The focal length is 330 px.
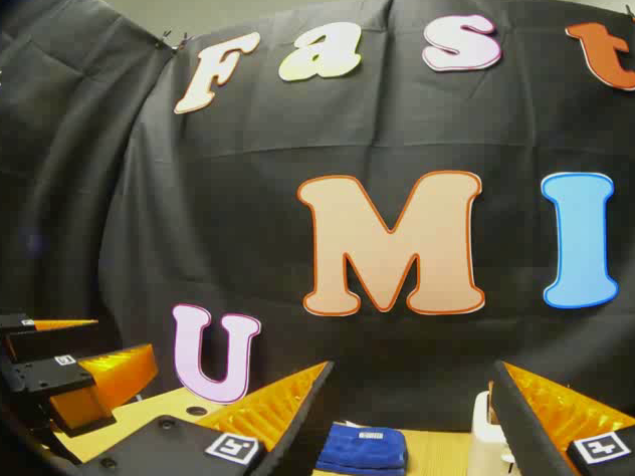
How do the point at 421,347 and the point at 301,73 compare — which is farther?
the point at 301,73

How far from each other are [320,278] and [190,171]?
53.3cm

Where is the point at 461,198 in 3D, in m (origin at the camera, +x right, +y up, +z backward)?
(0.288, 0.092, -0.597)

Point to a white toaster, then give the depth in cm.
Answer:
(492,459), 30.0 cm

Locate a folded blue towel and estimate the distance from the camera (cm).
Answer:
(363, 451), 50.2 cm

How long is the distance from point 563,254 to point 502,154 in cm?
27.8

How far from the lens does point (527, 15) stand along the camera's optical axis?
583mm

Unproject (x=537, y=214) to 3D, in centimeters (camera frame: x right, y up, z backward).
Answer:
(43.5, 5.4, -53.3)

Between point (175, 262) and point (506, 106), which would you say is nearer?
point (506, 106)

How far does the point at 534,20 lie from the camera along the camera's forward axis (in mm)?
575

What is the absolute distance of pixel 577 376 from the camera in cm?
44.6

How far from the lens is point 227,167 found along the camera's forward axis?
2.704ft

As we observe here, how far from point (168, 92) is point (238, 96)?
0.367m

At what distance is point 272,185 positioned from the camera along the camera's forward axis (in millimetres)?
766

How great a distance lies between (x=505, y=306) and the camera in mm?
551

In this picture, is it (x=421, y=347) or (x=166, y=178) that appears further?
(x=166, y=178)

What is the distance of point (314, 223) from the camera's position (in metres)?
0.718

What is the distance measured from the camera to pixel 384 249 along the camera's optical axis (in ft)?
2.146

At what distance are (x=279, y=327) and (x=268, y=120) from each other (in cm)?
58.4
